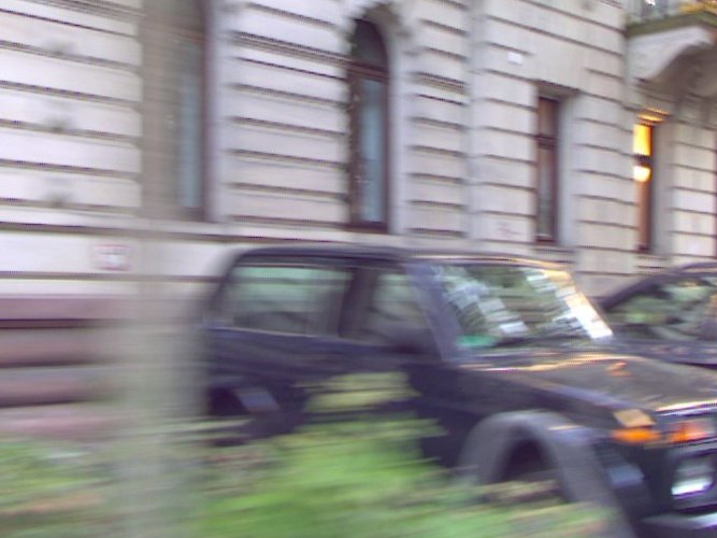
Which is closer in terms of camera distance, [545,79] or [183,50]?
[183,50]

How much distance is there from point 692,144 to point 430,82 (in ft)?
18.7

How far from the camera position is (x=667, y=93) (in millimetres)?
15340

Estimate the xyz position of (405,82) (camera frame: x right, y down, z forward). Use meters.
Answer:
(0.49, -1.94, 11.71)

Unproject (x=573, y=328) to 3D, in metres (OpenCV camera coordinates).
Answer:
(1.09, 0.30, 5.58)

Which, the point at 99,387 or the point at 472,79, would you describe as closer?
the point at 99,387

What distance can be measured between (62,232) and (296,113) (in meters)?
2.79

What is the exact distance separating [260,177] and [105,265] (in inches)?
73.5

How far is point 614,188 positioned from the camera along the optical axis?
1410cm

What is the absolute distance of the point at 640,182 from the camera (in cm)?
1474

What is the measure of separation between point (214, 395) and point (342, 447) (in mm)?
1201

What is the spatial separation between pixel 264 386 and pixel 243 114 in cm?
443

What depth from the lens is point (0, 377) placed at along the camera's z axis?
792 centimetres

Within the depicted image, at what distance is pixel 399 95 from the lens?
11740mm

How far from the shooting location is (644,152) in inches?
612

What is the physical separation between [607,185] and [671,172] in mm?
2141

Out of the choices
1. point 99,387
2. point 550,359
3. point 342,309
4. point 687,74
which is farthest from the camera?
point 687,74

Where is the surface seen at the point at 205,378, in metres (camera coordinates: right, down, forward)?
(-0.92, 0.63, 6.30)

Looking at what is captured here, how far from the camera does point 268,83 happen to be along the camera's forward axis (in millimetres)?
10017

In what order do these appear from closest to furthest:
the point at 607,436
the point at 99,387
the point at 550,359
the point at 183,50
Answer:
the point at 183,50 → the point at 607,436 → the point at 550,359 → the point at 99,387

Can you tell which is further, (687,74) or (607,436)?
(687,74)

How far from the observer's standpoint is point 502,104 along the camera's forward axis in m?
12.4

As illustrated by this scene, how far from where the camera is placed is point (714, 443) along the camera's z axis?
4.43 metres
